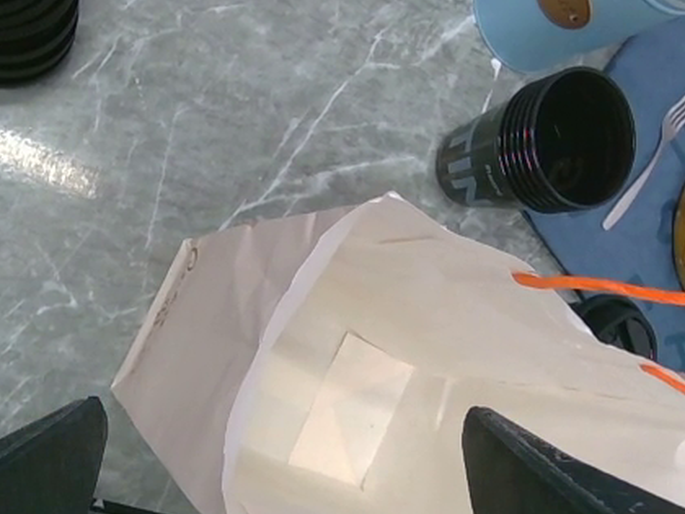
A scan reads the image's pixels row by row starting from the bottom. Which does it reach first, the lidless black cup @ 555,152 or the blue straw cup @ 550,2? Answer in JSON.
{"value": "the lidless black cup"}
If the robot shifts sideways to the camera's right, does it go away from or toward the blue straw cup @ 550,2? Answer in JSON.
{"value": "toward"}
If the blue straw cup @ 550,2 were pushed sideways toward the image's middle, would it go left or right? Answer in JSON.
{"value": "left"}
